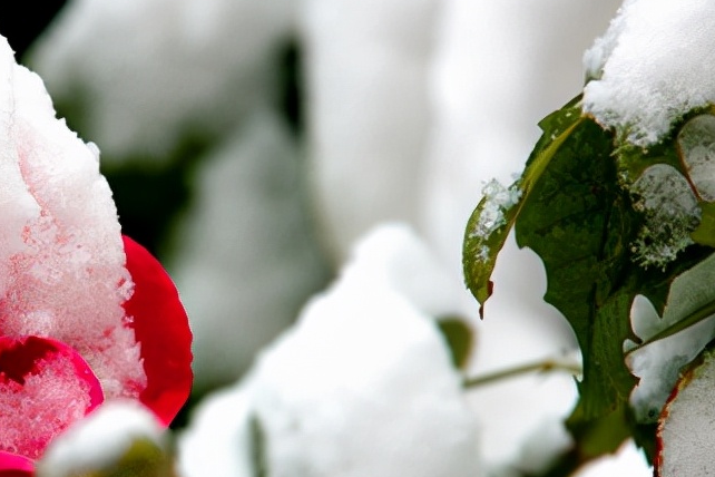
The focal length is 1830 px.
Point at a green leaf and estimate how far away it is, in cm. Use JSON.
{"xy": [587, 273], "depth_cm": 21.8}
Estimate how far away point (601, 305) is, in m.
0.22
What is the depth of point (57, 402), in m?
0.19
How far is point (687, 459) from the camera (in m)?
0.21
